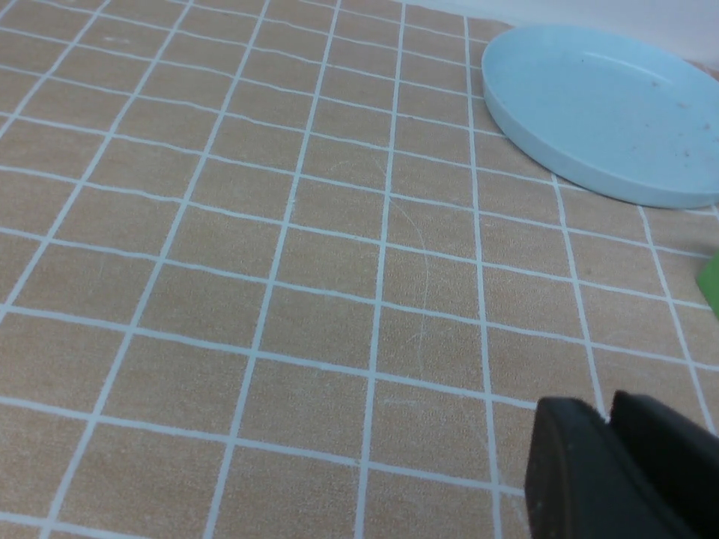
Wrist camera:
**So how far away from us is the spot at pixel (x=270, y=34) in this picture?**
~17.5 in.

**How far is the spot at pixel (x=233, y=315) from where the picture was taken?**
~10.9 in.

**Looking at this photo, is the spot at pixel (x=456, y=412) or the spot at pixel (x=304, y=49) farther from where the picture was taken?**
The spot at pixel (x=304, y=49).

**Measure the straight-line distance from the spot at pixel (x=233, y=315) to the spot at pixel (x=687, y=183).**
~11.4 in.

